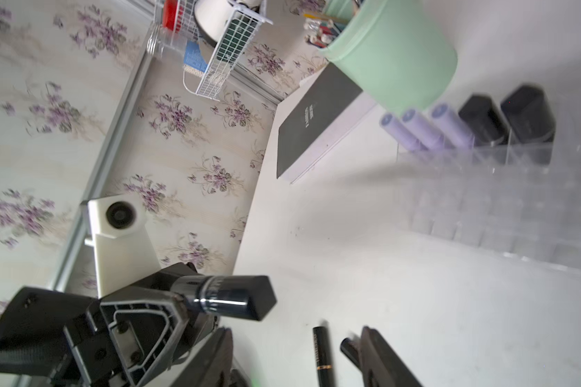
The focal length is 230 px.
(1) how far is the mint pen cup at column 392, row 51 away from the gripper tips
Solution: About 29.6 centimeters.
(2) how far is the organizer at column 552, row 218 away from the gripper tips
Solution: About 23.9 centimeters.
